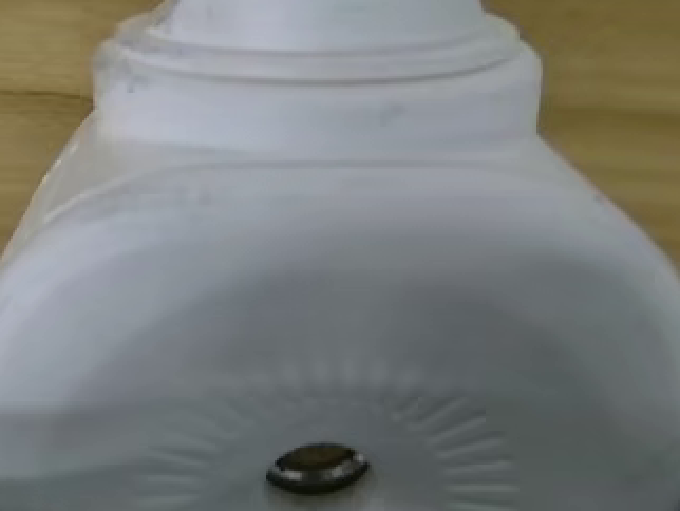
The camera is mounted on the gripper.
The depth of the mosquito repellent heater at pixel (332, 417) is 6.5 cm.
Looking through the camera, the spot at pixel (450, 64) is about 6.3 cm away.
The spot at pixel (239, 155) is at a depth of 6.1 cm.
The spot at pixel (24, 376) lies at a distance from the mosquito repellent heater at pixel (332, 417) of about 2.4 cm.
